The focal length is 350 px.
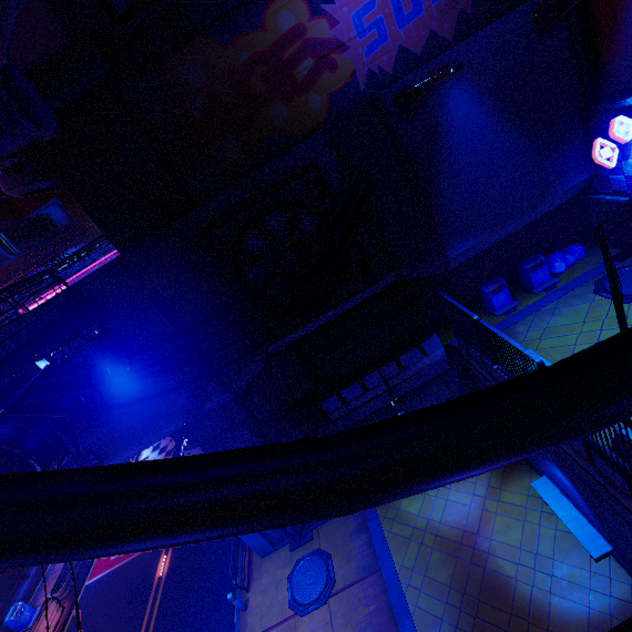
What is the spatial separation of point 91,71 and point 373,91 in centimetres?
848

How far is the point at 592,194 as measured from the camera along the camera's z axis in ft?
38.7

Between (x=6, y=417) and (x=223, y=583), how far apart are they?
13409mm

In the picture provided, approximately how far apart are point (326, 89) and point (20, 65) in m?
10.2

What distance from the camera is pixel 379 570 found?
1297 cm

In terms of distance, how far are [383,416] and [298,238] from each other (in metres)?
7.69

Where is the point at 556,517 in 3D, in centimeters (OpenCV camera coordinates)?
(763, 635, 1129)

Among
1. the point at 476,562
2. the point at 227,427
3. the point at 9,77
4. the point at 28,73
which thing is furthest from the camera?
the point at 227,427

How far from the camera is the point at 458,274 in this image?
14.5 metres

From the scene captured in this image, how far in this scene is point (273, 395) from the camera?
15.3 meters

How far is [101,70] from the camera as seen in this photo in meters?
10.2

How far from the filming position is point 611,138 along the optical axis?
10.0 metres

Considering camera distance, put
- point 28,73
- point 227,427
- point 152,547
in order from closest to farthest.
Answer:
1. point 152,547
2. point 28,73
3. point 227,427

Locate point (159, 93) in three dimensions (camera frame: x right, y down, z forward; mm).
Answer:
(-4827, -6881, 10831)

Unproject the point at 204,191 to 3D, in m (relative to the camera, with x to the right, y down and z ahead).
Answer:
(-3.79, -4.28, 12.06)

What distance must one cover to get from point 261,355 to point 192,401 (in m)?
3.13

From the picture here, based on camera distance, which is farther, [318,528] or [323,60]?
[318,528]

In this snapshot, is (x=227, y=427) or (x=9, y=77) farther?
(x=227, y=427)

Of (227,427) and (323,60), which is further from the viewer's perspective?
(227,427)

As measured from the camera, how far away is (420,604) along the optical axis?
1143 cm

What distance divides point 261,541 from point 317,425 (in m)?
6.01

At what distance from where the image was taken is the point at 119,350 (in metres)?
10.9

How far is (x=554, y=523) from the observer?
11.2 m
